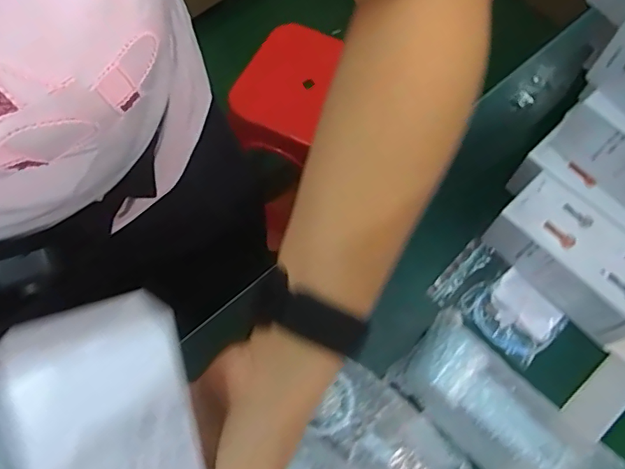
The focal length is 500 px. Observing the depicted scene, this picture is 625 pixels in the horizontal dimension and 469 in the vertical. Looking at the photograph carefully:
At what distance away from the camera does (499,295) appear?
523 mm

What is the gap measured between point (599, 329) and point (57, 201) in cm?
50.1

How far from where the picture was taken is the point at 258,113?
983mm

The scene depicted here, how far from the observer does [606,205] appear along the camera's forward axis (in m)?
0.498

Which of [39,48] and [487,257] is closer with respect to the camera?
[39,48]

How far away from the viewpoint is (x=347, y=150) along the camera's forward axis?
0.266m

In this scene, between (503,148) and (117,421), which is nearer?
(117,421)

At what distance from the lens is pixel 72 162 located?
0.296 metres

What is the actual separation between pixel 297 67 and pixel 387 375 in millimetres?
753

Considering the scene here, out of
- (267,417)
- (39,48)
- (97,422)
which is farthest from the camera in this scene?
(267,417)

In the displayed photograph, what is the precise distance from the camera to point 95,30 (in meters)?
0.186

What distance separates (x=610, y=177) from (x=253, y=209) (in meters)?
0.437

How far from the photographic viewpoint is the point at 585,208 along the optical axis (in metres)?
0.496

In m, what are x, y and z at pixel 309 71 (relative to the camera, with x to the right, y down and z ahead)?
(-0.005, -0.342, 1.045)

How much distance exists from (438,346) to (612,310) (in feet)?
0.544

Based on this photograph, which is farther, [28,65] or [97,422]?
[97,422]

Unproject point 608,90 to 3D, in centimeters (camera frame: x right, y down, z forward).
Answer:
(26.7, -12.9, 45.3)

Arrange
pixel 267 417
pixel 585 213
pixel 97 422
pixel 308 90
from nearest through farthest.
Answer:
pixel 97 422
pixel 267 417
pixel 585 213
pixel 308 90

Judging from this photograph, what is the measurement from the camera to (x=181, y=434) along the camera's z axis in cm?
24.0

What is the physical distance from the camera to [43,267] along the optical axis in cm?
33.5

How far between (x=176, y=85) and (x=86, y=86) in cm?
25.9

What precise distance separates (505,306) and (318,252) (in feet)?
1.078

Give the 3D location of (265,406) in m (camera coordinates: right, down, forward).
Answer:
(-0.024, 0.091, 0.262)
